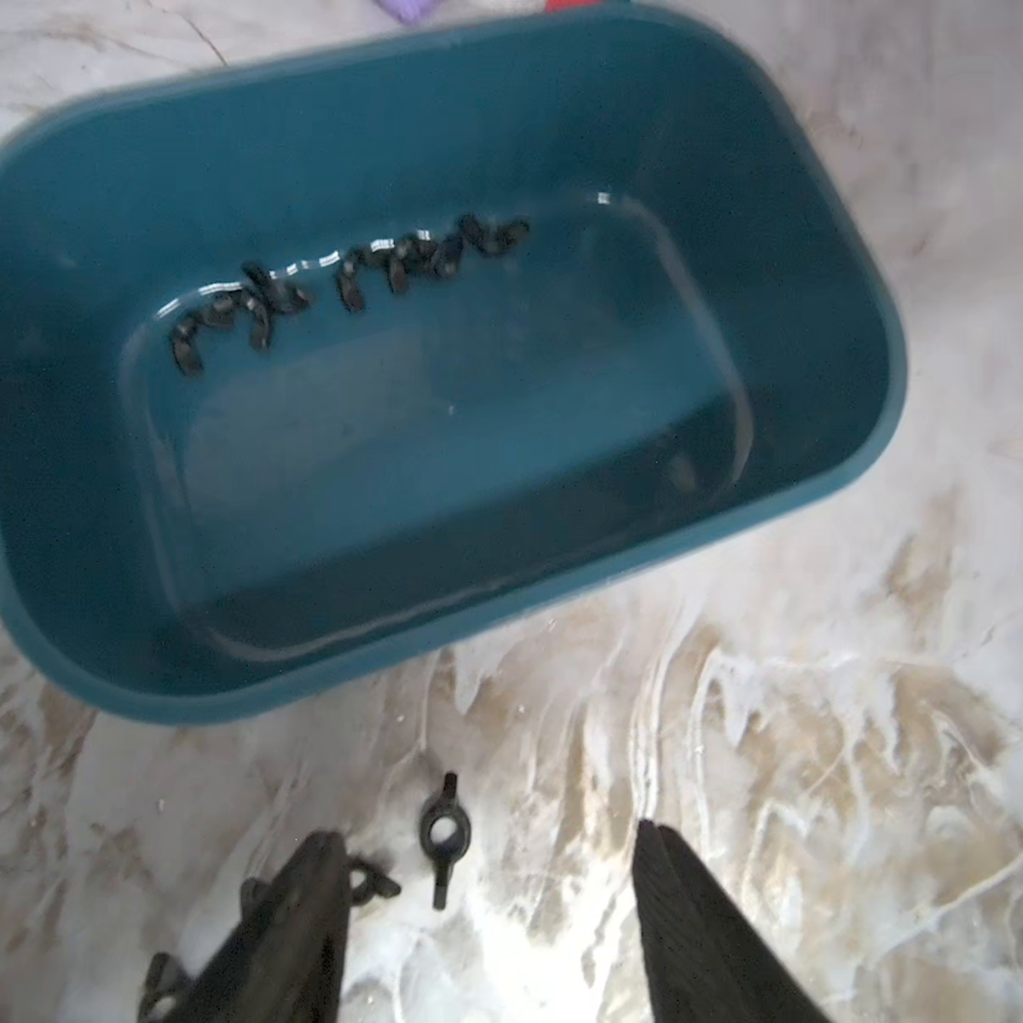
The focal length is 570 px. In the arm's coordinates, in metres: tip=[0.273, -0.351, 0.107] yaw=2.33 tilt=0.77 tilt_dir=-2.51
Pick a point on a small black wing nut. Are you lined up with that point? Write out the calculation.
Small black wing nut: pixel (436, 837)
Going straight down, the gripper lands at: (460, 793)
Offset right in the picture ≈ -0.007 m
Offset up in the picture ≈ -0.012 m
Picture right, in the arm's axes = (cos(yaw), sin(yaw)) = (cos(2.33), sin(2.33)) = (-0.688, 0.725)
Picture up, in the arm's axes = (-sin(yaw), cos(yaw)) = (-0.725, -0.688)
Move = offset right · picture right + offset up · picture up = -0.007 · (-0.688, 0.725) + (-0.012) · (-0.725, -0.688) = (0.014, 0.003) m
New position = tip + move = (0.273, -0.351) + (0.014, 0.003) = (0.287, -0.348) m
Length of the move = √(0.014² + 0.003²) = 0.014 m
Lined up (within 0.02 m)? 0.014 < 0.02, so yes
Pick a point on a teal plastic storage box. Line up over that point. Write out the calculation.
Teal plastic storage box: pixel (790, 266)
Going straight down, the gripper lands at: (460, 793)
Offset right in the picture ≈ 0.100 m
Offset up in the picture ≈ 0.149 m
Picture right, in the arm's axes = (cos(yaw), sin(yaw)) = (cos(2.33), sin(2.33)) = (-0.688, 0.725)
Picture up, in the arm's axes = (-sin(yaw), cos(yaw)) = (-0.725, -0.688)
Move = offset right · picture right + offset up · picture up = 0.100 · (-0.688, 0.725) + 0.149 · (-0.725, -0.688) = (-0.177, -0.030) m
New position = tip + move = (0.273, -0.351) + (-0.177, -0.030) = (0.096, -0.381) m
Length of the move = √((-0.177)² + (-0.030)²) = 0.180 m
Lined up before the move (within 0.02 m)? 0.180 ≥ 0.02, so no
